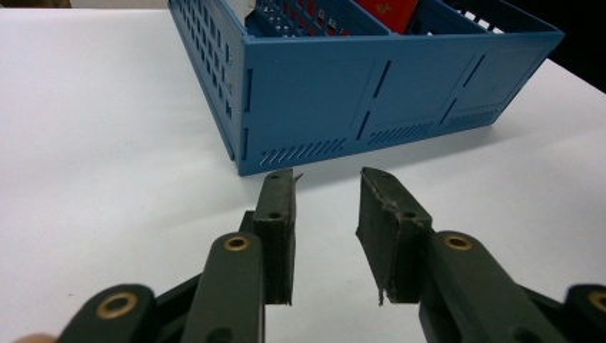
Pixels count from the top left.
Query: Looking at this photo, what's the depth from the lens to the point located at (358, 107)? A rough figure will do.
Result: 20 cm.
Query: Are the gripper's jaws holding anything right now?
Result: No, nothing is held.
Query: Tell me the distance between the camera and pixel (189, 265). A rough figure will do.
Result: 16 cm.
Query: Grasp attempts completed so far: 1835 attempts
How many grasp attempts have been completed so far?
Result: 1835 attempts
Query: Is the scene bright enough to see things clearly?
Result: Yes, the scene is well lit and the white surface looks bright.
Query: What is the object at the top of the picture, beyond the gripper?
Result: A blue plastic basket
